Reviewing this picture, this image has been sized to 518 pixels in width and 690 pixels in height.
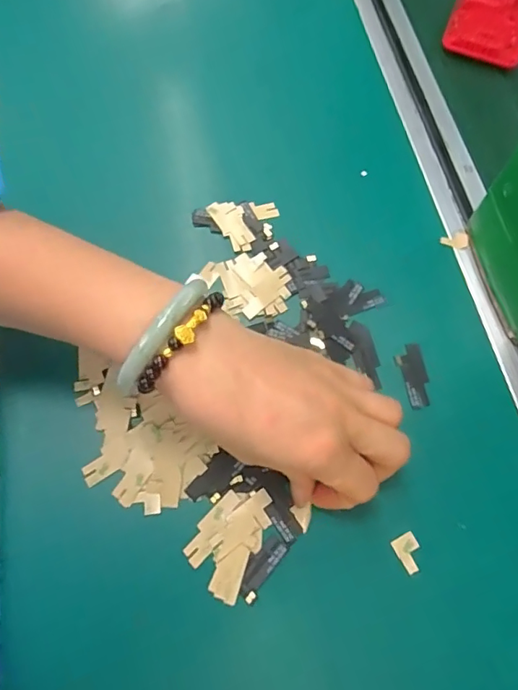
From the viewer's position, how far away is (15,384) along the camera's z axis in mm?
321

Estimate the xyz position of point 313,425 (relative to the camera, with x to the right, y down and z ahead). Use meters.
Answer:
(0.025, 0.036, 0.236)

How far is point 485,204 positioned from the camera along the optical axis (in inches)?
12.33

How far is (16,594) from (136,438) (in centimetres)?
13.9

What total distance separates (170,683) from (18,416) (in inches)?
7.78

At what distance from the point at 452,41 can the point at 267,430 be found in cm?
36.2

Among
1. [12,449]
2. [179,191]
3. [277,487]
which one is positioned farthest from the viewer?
[179,191]

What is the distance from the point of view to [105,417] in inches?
12.02

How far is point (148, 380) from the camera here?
233mm

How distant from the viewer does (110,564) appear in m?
0.36

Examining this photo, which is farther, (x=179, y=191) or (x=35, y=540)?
(x=179, y=191)

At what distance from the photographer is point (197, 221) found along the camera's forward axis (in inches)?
13.75

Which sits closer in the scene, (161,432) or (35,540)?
(161,432)

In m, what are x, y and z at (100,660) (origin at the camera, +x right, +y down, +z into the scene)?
(-0.101, 0.203, 0.346)

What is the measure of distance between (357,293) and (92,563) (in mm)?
256

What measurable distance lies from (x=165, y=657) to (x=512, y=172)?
374mm

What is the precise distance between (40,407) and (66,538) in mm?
93

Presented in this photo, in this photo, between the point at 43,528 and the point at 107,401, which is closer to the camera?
the point at 107,401

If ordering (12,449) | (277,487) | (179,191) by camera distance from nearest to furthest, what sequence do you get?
1. (277,487)
2. (12,449)
3. (179,191)

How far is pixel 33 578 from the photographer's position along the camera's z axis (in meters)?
0.34

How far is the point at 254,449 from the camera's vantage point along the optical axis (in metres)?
0.24

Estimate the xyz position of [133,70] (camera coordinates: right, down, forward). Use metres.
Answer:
(-0.293, -0.641, 1.173)

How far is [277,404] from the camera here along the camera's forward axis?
0.769ft
